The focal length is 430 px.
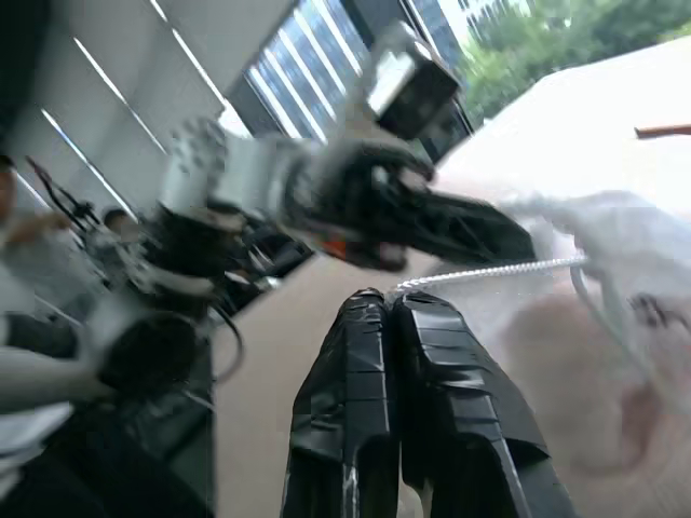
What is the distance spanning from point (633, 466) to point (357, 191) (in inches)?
6.42

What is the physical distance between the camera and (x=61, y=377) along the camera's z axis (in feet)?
0.982

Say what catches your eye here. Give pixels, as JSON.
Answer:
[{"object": "white cord", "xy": [485, 274]}]

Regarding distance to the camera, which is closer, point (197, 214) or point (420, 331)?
point (420, 331)

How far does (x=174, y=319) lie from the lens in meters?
0.301

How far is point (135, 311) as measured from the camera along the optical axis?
0.293 m

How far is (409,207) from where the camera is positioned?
20.7 cm

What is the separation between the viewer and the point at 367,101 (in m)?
0.213

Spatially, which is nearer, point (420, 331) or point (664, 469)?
point (420, 331)

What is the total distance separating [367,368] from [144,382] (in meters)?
0.294

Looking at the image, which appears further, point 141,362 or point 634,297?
point 141,362

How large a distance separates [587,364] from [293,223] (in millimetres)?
163

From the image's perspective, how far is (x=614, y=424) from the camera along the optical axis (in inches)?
6.88

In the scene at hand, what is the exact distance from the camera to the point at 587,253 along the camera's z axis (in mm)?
149

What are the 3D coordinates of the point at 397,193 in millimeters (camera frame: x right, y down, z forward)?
(28, -33, 210)

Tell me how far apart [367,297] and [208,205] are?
0.210 m

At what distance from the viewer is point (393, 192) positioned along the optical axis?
210mm

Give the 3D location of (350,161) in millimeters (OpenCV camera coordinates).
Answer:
(5, -50, 216)
